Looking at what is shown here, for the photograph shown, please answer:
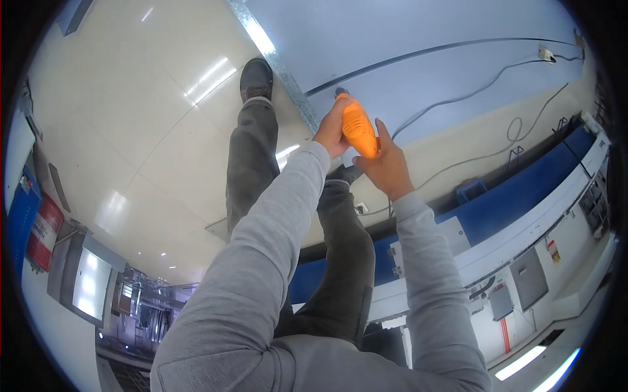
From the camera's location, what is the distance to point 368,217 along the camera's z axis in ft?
4.004

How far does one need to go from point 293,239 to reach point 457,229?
1.121m

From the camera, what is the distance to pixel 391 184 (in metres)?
0.363

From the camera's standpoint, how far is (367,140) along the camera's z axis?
0.376 m

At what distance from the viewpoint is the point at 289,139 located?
2.635 feet

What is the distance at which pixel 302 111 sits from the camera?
2.274 ft

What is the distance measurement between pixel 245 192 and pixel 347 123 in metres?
0.259

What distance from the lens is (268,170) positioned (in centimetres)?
49.5

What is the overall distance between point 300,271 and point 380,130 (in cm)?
119.2

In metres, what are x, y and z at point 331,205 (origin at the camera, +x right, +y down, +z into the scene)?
(0.064, 0.063, 0.840)

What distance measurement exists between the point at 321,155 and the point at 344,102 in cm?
12.7

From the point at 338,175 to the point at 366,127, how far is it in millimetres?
545

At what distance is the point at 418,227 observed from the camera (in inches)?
12.63

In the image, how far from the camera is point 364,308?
18.96 inches

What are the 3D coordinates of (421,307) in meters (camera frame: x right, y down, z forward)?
(0.184, 0.207, 0.274)

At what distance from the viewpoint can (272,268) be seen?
24.5 cm

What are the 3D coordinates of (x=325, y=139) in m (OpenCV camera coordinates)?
(0.018, -0.103, 0.401)
